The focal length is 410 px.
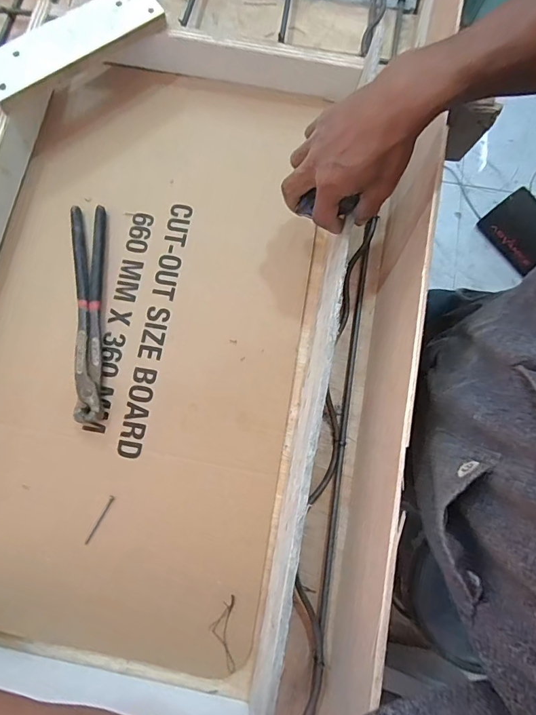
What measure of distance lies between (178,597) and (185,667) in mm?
59

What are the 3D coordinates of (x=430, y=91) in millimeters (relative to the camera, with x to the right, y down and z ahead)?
(116, -191, 298)

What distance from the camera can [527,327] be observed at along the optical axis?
311 millimetres

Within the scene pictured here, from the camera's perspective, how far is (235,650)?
0.40 metres

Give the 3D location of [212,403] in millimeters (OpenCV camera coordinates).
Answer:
(-62, 49, 441)

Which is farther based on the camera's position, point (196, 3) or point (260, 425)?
point (196, 3)

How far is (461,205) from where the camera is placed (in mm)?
1505

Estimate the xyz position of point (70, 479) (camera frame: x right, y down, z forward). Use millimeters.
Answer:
(-210, 129, 424)

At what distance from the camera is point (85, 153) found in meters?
0.49

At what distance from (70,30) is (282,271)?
0.36 metres

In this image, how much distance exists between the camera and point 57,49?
427 mm

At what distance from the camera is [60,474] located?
424 mm

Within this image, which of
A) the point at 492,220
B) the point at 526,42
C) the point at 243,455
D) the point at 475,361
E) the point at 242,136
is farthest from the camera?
the point at 492,220

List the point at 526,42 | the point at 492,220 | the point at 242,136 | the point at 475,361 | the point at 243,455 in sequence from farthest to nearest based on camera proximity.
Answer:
the point at 492,220, the point at 242,136, the point at 243,455, the point at 475,361, the point at 526,42

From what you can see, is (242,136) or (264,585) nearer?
(264,585)

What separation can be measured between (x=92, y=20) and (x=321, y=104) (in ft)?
0.91

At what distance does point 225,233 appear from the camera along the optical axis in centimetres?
48.0

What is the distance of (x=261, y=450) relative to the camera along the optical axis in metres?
0.44

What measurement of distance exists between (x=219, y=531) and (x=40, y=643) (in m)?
0.20

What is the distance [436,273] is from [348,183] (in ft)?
4.14

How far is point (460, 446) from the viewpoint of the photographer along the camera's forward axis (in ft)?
1.05

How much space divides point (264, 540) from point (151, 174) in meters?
0.44

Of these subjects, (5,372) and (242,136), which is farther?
(242,136)
